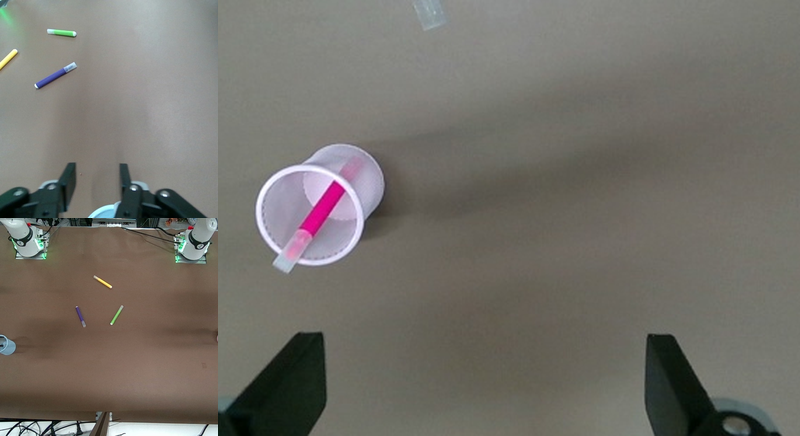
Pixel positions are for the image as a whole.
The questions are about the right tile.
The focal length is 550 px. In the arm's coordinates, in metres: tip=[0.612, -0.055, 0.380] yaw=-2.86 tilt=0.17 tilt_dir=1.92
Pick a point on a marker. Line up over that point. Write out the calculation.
Marker: pixel (322, 211)
Where the gripper would land: (507, 106)
Offset right in the picture ~ -0.168 m
Offset up in the picture ~ -0.080 m
Picture right, in the arm's axes = (cos(yaw), sin(yaw)) = (cos(-2.86), sin(-2.86)) = (-0.961, -0.278)
Picture up, in the arm's axes = (-sin(yaw), cos(yaw)) = (0.278, -0.961)
Move = offset right * picture right + offset up * picture up = -0.168 * (-0.961, -0.278) + (-0.080) * (0.278, -0.961) = (0.139, 0.124) m
Target = tip + move = (0.612, -0.055) + (0.139, 0.124) = (0.751, 0.069) m
Distance to move = sqrt(0.139**2 + 0.124**2) = 0.186 m
Lined up before the move (within 0.02 m)? 0.186 >= 0.02, so no
